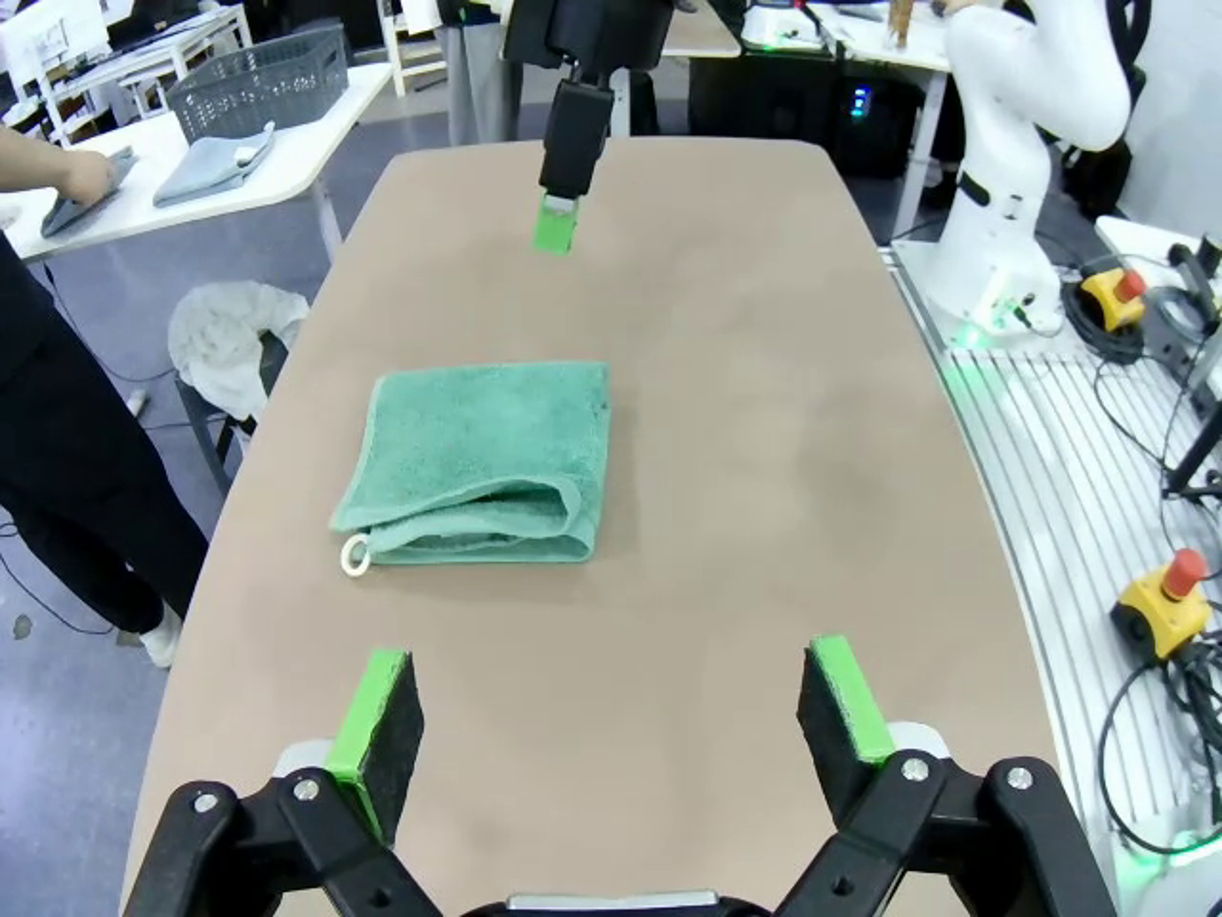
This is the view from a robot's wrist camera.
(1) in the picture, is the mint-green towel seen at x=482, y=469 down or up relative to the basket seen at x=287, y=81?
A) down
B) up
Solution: A) down
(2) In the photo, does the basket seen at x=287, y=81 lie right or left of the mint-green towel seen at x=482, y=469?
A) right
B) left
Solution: B) left
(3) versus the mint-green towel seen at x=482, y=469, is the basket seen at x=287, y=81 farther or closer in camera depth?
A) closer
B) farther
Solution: B) farther
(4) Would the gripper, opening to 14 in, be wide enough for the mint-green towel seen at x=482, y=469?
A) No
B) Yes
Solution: B) Yes
